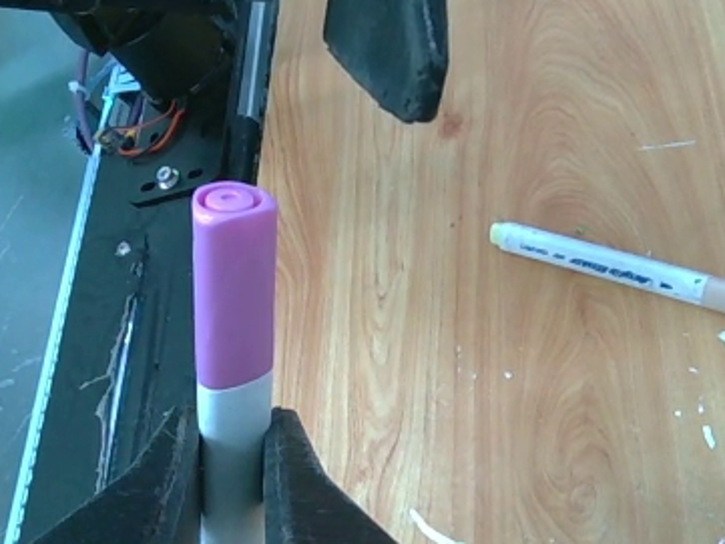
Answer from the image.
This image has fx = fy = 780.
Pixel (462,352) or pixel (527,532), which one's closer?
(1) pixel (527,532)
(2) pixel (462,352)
(1)
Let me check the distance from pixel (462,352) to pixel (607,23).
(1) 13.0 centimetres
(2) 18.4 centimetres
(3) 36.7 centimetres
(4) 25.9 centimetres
(2)
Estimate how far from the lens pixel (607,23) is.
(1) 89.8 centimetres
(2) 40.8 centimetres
(2)
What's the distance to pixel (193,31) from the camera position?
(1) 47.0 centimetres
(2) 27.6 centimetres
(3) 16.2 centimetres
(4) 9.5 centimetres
(1)
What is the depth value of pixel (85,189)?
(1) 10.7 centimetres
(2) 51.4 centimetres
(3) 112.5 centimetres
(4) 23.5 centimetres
(2)
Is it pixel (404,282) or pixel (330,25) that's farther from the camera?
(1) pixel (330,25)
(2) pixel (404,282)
(2)
